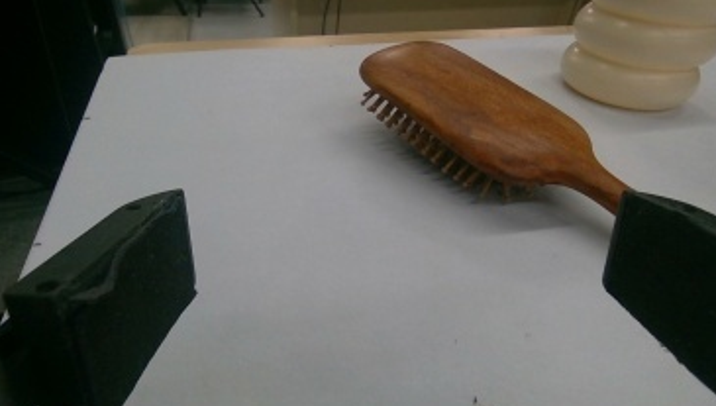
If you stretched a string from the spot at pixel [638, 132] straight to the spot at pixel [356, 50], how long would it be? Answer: 25.5cm or so.
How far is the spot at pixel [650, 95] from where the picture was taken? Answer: Depth: 32.6cm.
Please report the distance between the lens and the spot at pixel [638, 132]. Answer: 31.3cm or so.
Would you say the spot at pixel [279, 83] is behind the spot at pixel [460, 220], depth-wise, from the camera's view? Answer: Yes.
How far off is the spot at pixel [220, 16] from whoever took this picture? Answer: About 296.3cm.
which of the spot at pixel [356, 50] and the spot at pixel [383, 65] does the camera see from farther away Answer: I'd go with the spot at pixel [356, 50].
